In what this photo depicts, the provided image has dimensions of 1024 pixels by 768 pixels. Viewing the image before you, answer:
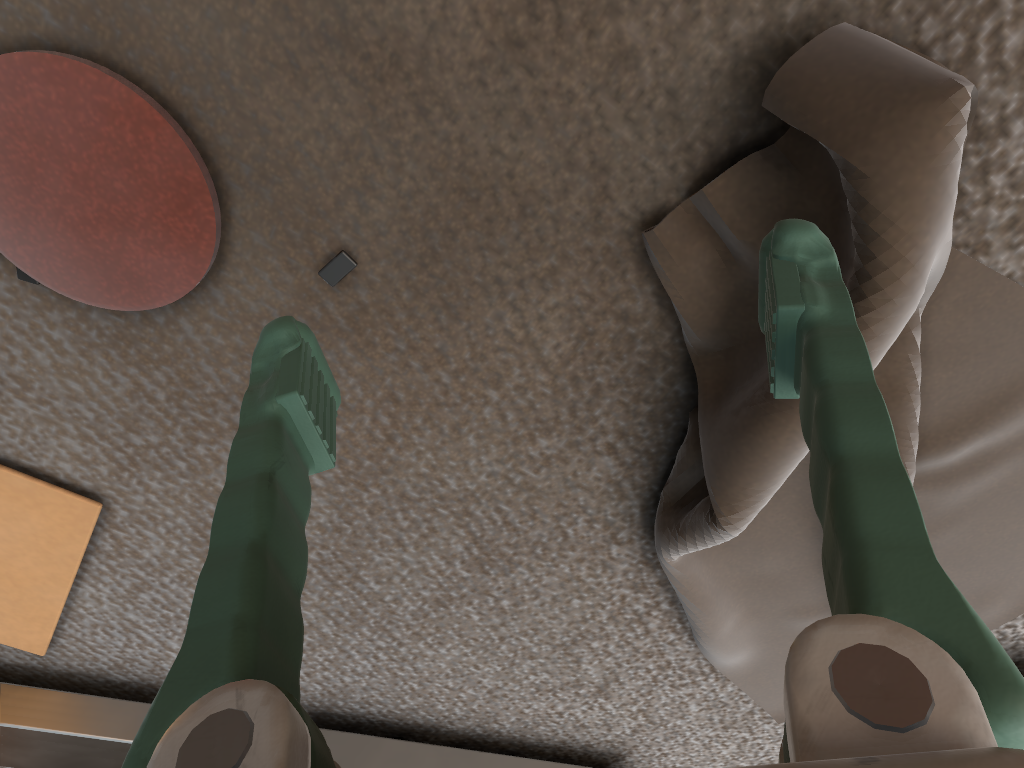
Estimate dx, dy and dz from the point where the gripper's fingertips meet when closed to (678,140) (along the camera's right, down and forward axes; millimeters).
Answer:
(51, -65, 31)

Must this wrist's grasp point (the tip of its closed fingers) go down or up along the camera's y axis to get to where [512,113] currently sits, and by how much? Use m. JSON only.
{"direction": "up", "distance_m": 0.072}

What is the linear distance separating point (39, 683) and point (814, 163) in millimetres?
542

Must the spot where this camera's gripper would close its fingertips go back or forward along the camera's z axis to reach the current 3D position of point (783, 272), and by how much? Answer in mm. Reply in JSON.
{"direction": "back", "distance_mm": 34}

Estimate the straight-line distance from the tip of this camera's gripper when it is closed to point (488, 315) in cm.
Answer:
7.2

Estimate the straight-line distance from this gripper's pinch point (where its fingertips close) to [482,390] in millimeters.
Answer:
95

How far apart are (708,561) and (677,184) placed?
0.659 ft

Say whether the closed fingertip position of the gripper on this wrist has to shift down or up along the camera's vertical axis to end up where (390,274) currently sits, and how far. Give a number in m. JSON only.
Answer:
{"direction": "up", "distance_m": 0.024}

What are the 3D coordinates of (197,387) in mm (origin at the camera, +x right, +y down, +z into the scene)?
(-140, 2, 267)

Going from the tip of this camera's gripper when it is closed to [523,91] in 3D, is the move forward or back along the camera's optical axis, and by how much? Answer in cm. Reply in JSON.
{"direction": "forward", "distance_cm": 2.3}

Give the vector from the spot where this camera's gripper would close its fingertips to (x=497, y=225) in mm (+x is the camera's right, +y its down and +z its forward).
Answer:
(-11, -40, 49)

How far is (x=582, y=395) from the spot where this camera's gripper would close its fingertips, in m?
0.098

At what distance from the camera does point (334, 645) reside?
378 mm

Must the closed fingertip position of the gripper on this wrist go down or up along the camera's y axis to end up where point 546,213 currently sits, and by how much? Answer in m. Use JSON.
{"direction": "up", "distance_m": 0.044}

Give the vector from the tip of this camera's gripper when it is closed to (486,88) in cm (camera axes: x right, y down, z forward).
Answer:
(-1.4, -7.8, 2.2)

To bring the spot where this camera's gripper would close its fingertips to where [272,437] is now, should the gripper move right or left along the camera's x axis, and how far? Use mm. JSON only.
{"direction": "left", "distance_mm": 59}

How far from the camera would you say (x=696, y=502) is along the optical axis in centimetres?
27.8

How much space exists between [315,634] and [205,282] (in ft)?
0.773

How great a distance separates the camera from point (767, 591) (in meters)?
0.341

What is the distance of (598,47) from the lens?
0.191 m
